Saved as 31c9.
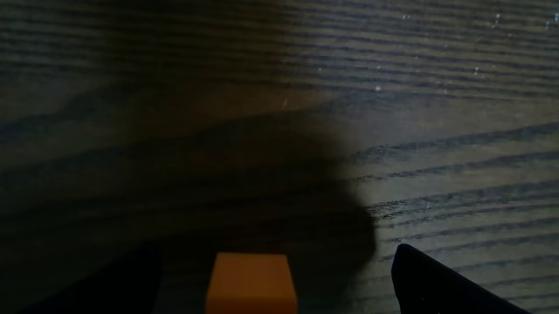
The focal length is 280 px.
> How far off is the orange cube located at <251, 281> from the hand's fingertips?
14 mm.
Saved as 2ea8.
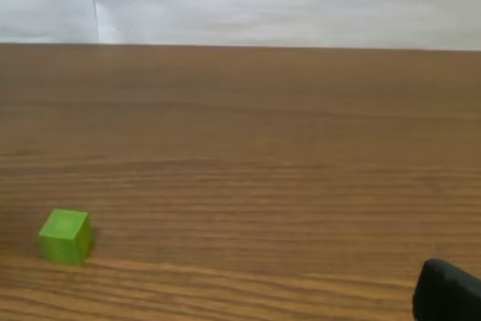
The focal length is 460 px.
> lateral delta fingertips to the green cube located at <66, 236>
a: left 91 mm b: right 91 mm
a
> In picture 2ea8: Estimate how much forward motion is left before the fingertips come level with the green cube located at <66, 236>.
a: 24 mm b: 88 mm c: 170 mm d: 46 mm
c
